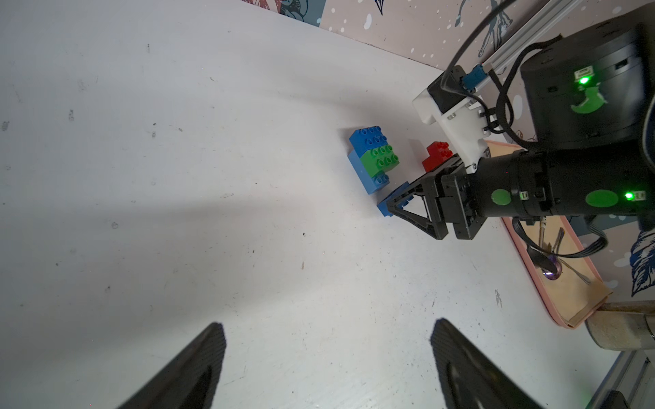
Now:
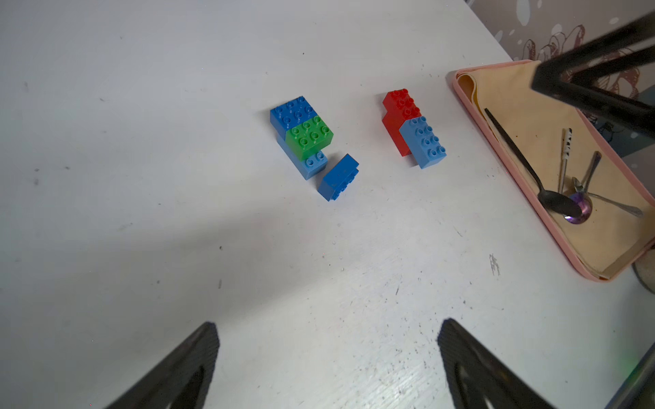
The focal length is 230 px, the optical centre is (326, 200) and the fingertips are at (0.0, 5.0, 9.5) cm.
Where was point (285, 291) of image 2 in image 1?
[352, 284]
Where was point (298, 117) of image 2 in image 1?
[376, 142]
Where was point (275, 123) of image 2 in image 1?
[356, 141]
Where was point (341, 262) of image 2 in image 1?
[393, 269]
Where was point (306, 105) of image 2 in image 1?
[380, 134]
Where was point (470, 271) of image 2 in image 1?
[482, 299]
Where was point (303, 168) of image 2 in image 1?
[370, 184]
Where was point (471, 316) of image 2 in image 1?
[484, 336]
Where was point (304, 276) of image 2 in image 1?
[367, 275]
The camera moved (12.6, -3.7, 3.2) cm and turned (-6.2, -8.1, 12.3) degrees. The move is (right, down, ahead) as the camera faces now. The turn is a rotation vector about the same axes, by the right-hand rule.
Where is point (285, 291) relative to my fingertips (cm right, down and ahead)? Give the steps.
Same point in image 1: (352, 284)
Lens distortion: small
With the camera's turn undone = (352, 284) rotated by (6.2, 8.1, -12.3) degrees = (399, 248)
Parallax in x = 399 − 285 = 114 px
Pixels from centre = 399 − 326 = 73 px
Depth = (focal length × move right − pixels from centre × move ahead) ÷ parallax = (230 × 12.6 − 73 × 3.2) ÷ 114 = (2898 − 233.6) ÷ 114 = 2664.4 ÷ 114 = 23.4 cm
Right of the camera ≈ -4.1 cm
Down from the camera ≈ 8.7 cm
Offset = (right, down, depth) − fingertips = (-4.1, 8.7, 23.4) − (0.0, 5.0, 9.5) = (-4.1, 3.7, 13.9) cm
Is that point where the fingertips would close? no
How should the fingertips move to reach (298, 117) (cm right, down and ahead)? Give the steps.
Same point in image 1: (376, 142)
Lens distortion: small
With the camera's turn undone = (376, 142) rotated by (6.2, 8.1, -12.3) degrees = (396, 98)
Parallax in x = 396 − 298 = 98 px
Pixels from centre = 396 − 326 = 70 px
Depth = (focal length × move right − pixels from centre × move ahead) ÷ parallax = (230 × 12.6 − 70 × 3.2) ÷ 98 = (2898 − 224) ÷ 98 = 2674 ÷ 98 = 27.3 cm
Right of the camera ≈ -3.3 cm
Down from the camera ≈ -9.1 cm
Offset = (right, down, depth) − fingertips = (-3.3, -9.1, 27.3) − (0.0, 5.0, 9.5) = (-3.3, -14.1, 17.8) cm
Is that point where the fingertips would close? no
